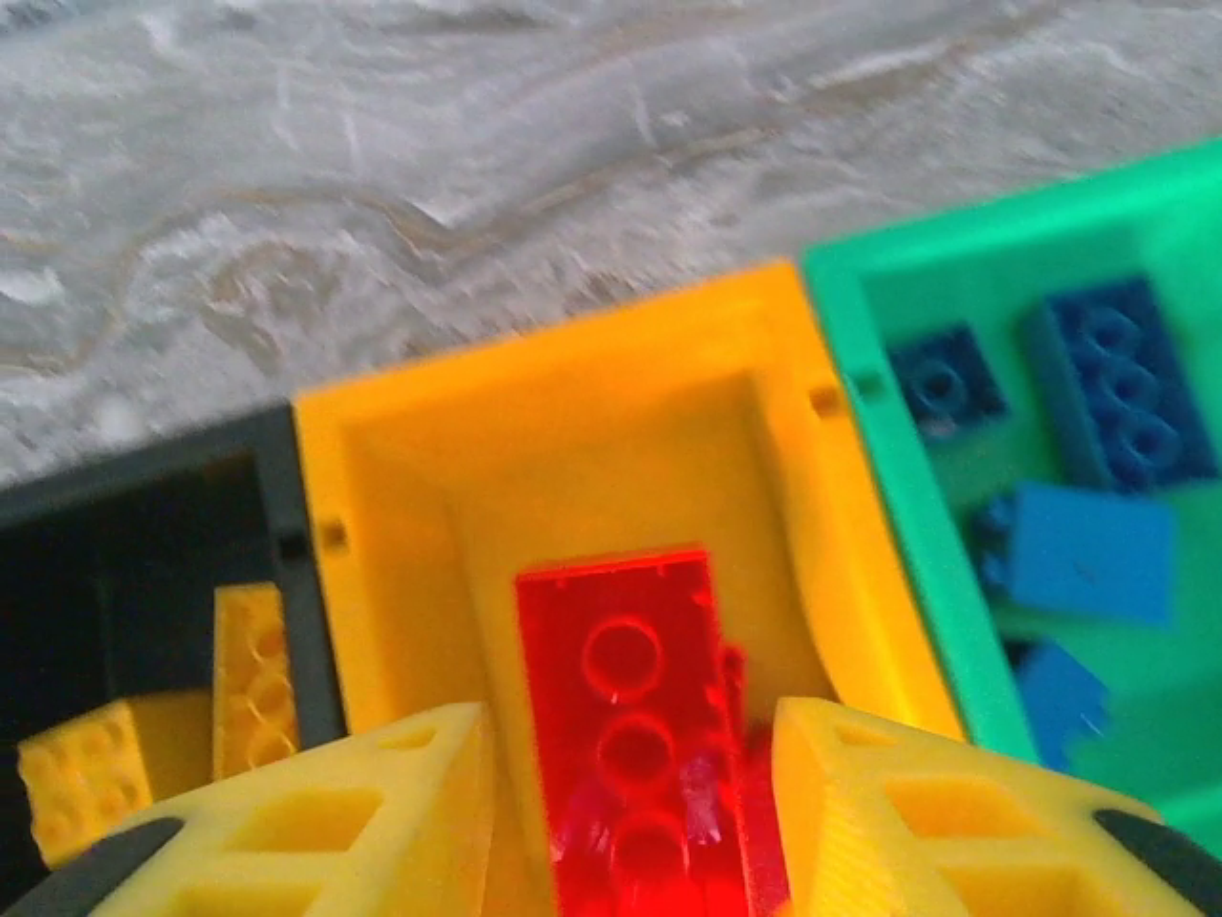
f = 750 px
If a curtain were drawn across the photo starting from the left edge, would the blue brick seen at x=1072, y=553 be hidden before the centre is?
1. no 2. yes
1. no
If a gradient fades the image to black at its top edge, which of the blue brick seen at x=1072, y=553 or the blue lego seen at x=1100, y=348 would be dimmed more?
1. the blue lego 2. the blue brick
1. the blue lego
